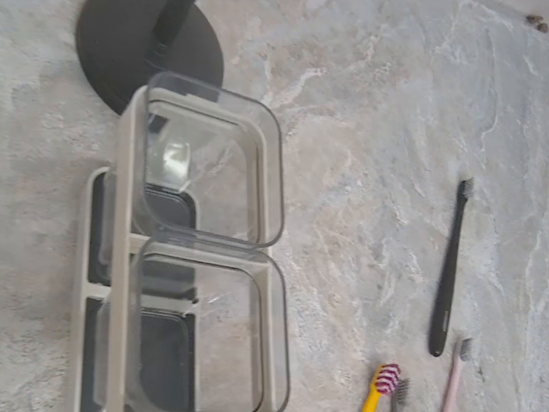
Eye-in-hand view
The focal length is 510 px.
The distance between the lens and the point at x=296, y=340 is 37.1 centimeters.
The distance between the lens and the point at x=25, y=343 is 26.0 centimeters.
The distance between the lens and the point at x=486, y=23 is 69.4 centimeters.
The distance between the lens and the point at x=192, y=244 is 23.0 centimeters.
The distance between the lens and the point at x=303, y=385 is 36.1 centimeters.
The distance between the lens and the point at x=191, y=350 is 29.9 centimeters.
